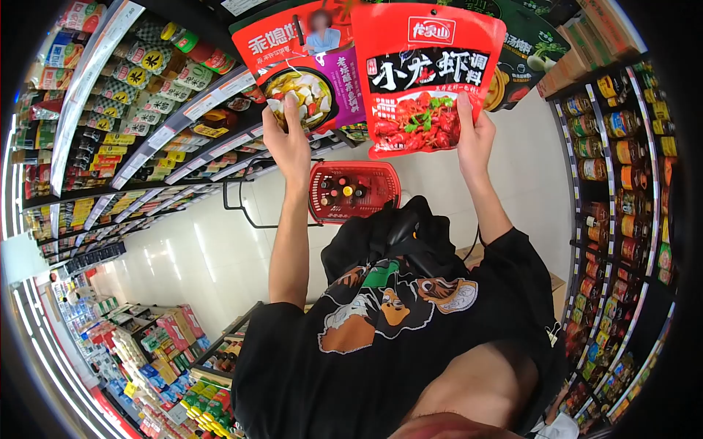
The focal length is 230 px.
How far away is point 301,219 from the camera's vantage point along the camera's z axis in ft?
1.252

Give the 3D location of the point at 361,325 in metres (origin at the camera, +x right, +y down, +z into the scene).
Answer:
(0.022, 0.141, 0.258)

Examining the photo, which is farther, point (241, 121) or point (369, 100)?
point (241, 121)

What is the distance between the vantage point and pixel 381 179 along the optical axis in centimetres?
132.0

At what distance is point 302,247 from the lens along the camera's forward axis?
40.0cm

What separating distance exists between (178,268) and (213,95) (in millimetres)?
4631

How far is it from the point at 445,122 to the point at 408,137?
0.208ft

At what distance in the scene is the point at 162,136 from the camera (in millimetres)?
415

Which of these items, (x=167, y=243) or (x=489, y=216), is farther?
(x=167, y=243)

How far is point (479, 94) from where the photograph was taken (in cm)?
23.8

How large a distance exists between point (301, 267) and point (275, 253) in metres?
0.057

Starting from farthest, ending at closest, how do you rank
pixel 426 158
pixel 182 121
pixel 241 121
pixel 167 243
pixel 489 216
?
pixel 167 243
pixel 426 158
pixel 241 121
pixel 182 121
pixel 489 216

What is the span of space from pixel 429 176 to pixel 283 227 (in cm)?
108.2

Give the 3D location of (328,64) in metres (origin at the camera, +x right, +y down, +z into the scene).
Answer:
(-0.022, -0.223, 0.283)

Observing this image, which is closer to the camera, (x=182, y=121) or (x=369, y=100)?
(x=369, y=100)

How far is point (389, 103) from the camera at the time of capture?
0.892 feet

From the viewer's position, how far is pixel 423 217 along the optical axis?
19.59 inches

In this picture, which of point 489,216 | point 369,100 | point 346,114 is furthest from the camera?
point 346,114

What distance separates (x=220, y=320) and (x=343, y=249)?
6.625 ft

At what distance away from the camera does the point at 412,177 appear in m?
1.318

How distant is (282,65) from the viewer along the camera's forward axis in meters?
0.265

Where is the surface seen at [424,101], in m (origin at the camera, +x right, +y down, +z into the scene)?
(0.112, -0.154, 0.268)

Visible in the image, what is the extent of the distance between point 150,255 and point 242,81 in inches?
217.34
